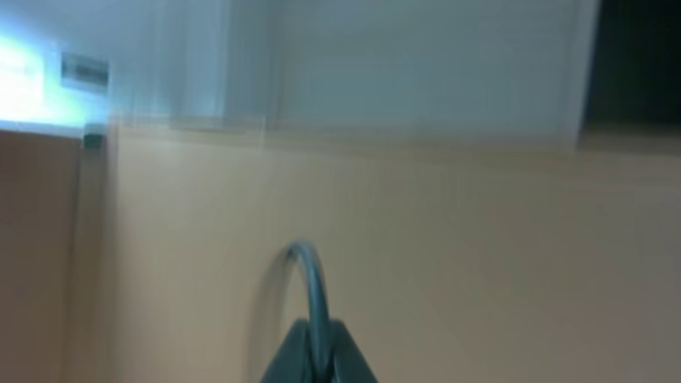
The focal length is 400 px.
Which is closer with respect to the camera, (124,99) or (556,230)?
(556,230)

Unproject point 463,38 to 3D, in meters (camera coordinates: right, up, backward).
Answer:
(0.547, 0.685, -1.789)

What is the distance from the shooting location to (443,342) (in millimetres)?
532

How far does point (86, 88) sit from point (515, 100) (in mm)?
2215

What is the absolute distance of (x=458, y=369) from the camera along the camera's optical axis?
0.522 metres

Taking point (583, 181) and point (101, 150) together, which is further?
point (101, 150)

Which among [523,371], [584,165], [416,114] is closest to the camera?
[584,165]

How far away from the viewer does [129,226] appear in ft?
3.128

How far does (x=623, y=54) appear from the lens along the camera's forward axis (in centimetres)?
125.6

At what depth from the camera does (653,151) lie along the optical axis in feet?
1.351

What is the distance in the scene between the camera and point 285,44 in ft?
7.513

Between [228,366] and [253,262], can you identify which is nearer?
[253,262]

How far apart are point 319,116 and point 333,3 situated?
0.608 meters

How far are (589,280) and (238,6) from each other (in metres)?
2.236

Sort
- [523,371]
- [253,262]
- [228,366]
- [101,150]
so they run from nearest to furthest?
[523,371] < [253,262] < [228,366] < [101,150]

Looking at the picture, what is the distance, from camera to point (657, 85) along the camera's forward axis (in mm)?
1192

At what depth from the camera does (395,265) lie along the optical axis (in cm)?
57.1

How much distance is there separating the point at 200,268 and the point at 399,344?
1.548 ft

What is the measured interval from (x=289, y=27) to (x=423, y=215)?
2026mm

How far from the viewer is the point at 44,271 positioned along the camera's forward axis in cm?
87.8

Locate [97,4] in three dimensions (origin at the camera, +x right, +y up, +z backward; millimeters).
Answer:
(-1308, 1007, -2035)

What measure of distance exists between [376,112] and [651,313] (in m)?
1.686

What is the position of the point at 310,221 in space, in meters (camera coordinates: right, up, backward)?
(-0.052, -0.051, -0.659)
